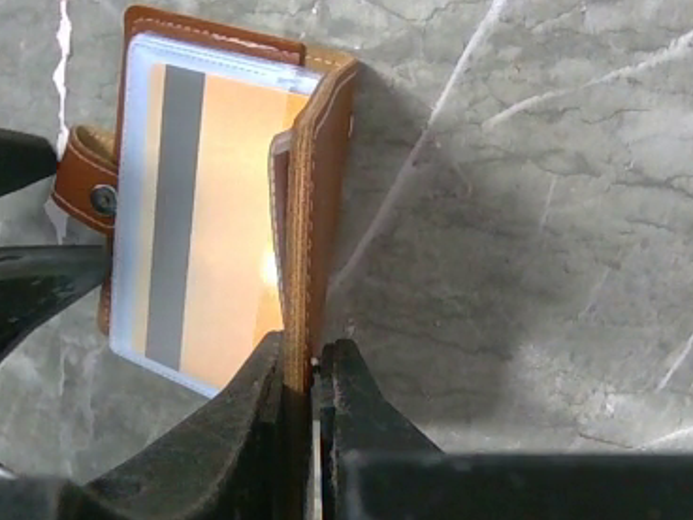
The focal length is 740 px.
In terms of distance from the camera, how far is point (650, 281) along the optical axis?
0.532 ft

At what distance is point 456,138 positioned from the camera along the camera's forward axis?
0.176 m

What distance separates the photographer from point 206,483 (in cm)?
7.7

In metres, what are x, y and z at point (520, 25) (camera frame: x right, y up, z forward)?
(0.038, 0.052, 0.163)

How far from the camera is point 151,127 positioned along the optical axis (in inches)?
7.75

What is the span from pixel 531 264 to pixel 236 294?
0.252ft

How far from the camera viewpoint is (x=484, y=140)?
17.3 centimetres

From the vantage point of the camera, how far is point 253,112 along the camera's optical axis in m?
0.182

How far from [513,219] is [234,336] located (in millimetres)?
80

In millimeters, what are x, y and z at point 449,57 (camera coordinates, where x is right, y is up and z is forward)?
(24, 47, 173)

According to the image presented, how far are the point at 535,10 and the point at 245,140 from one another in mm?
75

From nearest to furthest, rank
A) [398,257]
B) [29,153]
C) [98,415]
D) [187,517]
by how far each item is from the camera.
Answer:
[187,517], [398,257], [29,153], [98,415]

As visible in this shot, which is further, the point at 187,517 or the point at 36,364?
the point at 36,364

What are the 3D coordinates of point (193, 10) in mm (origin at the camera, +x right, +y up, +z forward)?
(-42, 69, 203)

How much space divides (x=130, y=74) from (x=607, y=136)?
121 mm

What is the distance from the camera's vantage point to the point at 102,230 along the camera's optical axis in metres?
0.221

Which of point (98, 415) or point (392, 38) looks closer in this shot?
point (392, 38)

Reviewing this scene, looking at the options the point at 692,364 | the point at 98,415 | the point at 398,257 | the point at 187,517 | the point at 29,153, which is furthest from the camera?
the point at 98,415

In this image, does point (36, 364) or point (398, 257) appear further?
point (36, 364)

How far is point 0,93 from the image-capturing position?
0.811 feet

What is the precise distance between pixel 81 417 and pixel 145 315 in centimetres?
7.5

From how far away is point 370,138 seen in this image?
0.187 m

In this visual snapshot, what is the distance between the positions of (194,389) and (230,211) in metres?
0.056
